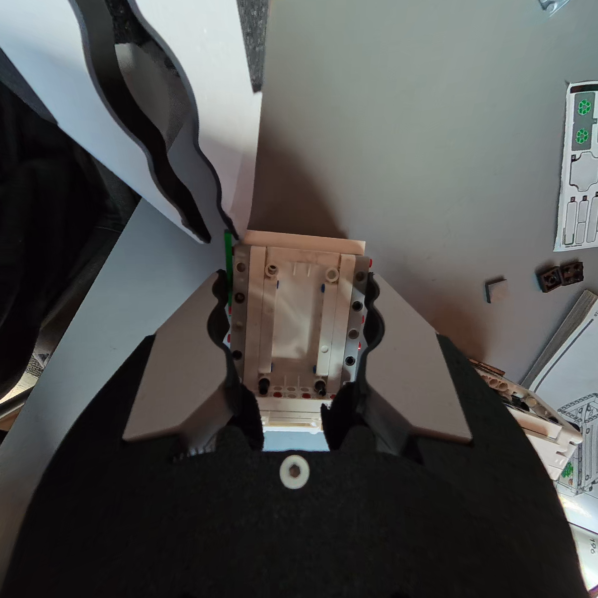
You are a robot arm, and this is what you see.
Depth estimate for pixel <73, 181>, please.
25cm.
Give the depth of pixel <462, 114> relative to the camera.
18cm.
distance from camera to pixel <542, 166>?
19cm.
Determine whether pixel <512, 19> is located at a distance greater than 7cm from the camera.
Yes.
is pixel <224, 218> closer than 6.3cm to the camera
No.
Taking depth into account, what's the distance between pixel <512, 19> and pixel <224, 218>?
24cm.
